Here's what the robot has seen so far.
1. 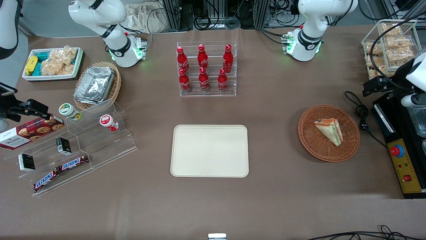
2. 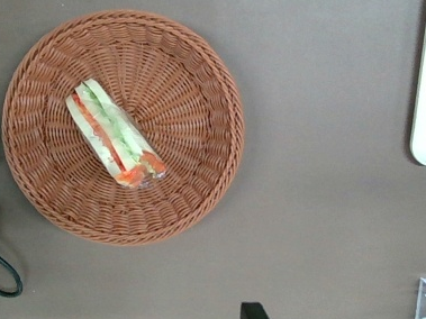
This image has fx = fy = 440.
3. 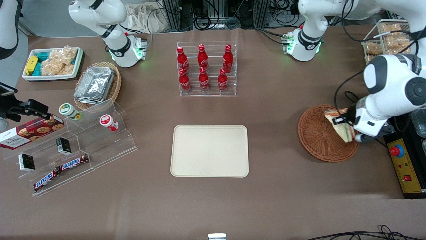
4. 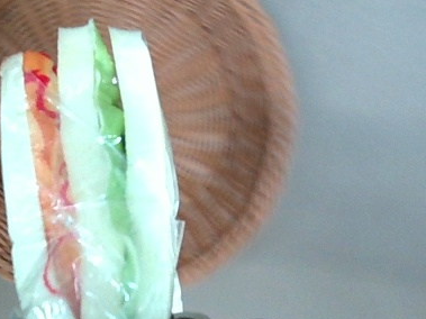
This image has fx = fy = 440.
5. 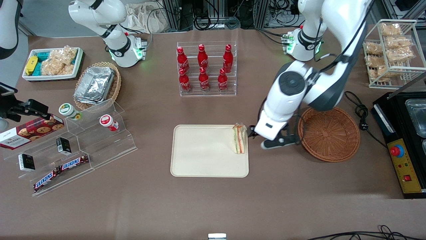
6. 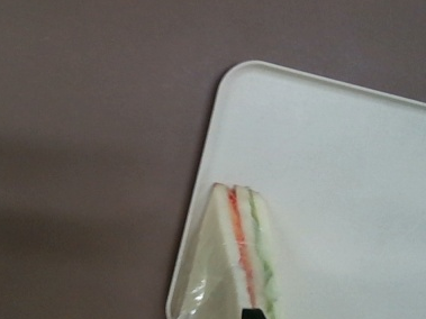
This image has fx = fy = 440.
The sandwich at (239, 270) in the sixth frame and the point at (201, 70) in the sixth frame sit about 17.3 centimetres from each other.
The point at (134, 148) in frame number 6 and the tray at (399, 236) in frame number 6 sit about 26.4 centimetres from each other.
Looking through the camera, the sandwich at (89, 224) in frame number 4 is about 10.9 centimetres away.
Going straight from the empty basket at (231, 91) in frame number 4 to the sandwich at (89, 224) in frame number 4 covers 24.1 centimetres.
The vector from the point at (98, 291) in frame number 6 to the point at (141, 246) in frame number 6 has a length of 5.6 centimetres.
